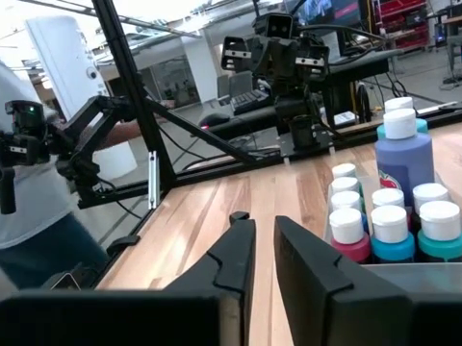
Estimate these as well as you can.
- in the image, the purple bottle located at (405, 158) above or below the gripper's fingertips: above
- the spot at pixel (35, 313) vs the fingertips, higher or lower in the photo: lower
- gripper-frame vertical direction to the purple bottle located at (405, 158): down
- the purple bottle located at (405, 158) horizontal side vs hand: right
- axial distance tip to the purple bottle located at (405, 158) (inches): 7.0
